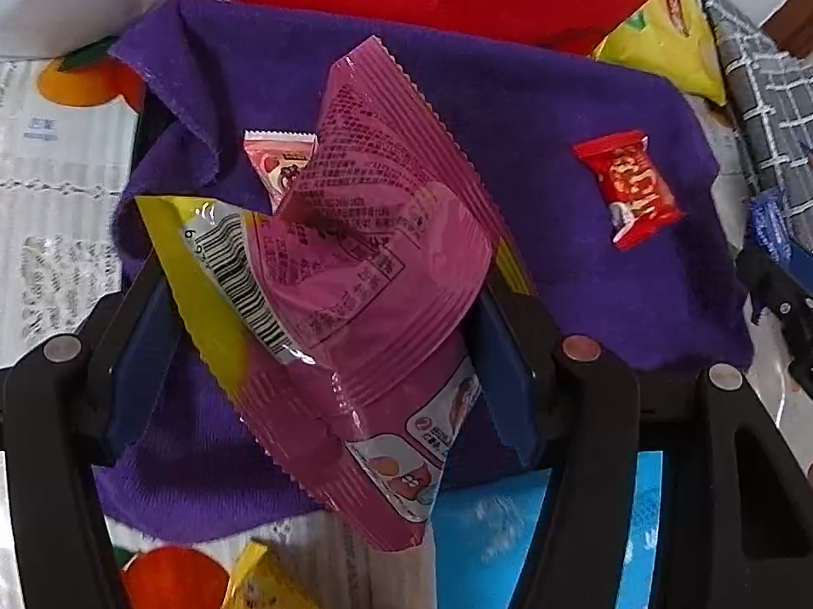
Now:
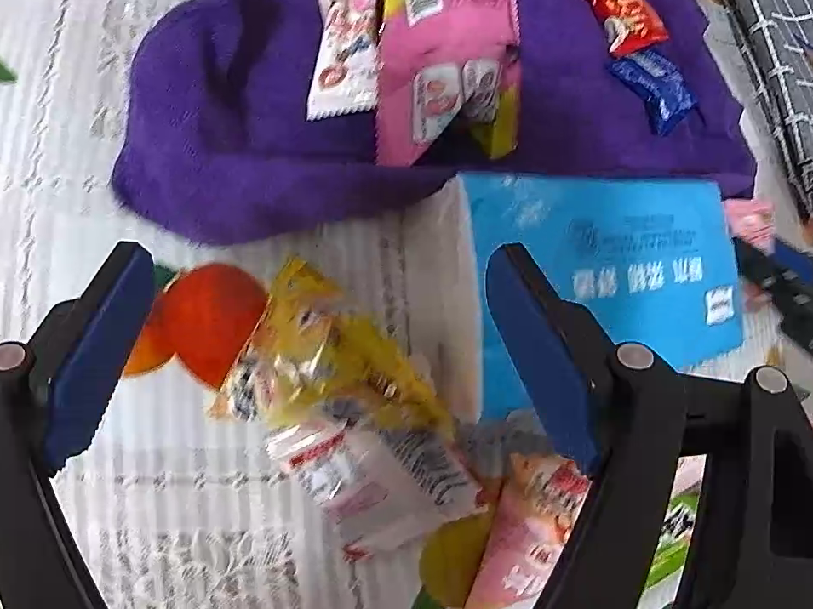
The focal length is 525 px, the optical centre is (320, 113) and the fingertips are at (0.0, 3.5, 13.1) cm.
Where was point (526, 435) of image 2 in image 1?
out of view
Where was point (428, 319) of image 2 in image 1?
[389, 598]
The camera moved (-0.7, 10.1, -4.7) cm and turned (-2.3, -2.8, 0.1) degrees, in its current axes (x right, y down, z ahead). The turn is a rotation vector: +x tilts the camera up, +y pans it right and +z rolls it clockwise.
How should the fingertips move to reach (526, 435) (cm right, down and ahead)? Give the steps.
Same point in image 1: out of view, so can't triangulate
Depth by eye ≈ 18.6 cm
Right of the camera ≈ 9.1 cm
Down from the camera ≈ 14.2 cm
Offset = (right, down, depth) - fingertips = (9.1, 14.2, 18.6) - (0.0, 3.5, 13.1) = (9.1, 10.7, 5.5) cm
Between the fingers? no
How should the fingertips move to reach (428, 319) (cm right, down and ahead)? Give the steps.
Same point in image 1: (389, 598)
Lens distortion: too large to triangulate
Depth by eye ≈ 18.7 cm
Right of the camera ≈ 4.2 cm
Down from the camera ≈ 7.9 cm
Offset = (right, down, depth) - fingertips = (4.2, 7.9, 18.7) - (0.0, 3.5, 13.1) = (4.2, 4.4, 5.6) cm
Between the fingers? no
